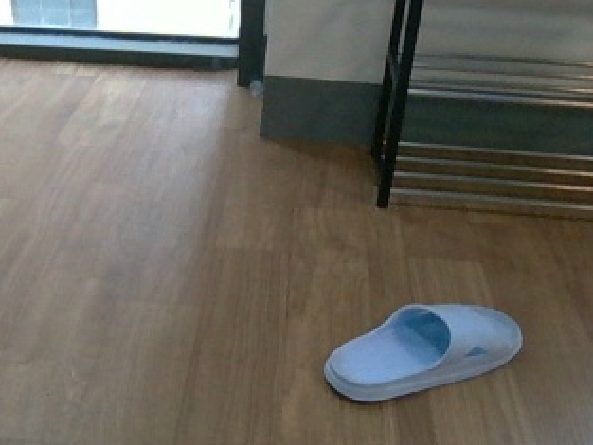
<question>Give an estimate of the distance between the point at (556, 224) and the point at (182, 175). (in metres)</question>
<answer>0.58 m</answer>
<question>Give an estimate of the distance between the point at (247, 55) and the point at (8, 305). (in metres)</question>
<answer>0.94 m</answer>
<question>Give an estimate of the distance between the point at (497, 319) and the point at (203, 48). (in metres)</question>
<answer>1.13 m</answer>
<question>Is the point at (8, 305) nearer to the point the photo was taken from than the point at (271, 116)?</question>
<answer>yep</answer>
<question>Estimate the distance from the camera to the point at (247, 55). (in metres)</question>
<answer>1.68 m</answer>
